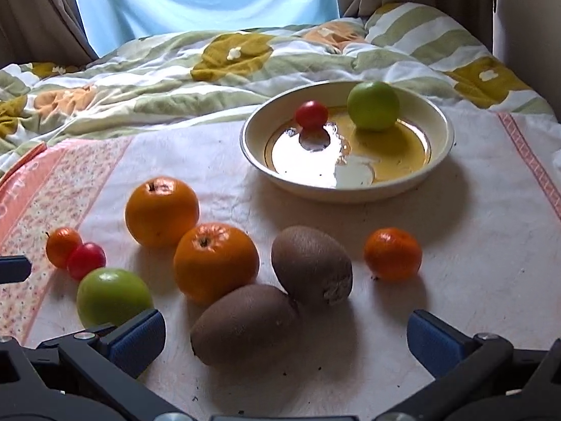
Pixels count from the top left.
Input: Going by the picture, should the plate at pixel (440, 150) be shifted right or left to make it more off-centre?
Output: Right.
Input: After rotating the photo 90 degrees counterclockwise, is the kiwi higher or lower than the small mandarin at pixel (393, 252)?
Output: Lower.
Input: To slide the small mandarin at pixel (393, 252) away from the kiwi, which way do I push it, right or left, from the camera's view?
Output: Right.
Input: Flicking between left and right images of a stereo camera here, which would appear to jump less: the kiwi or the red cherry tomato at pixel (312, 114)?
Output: The red cherry tomato.
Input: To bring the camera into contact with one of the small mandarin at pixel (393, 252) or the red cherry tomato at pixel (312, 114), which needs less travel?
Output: The small mandarin.
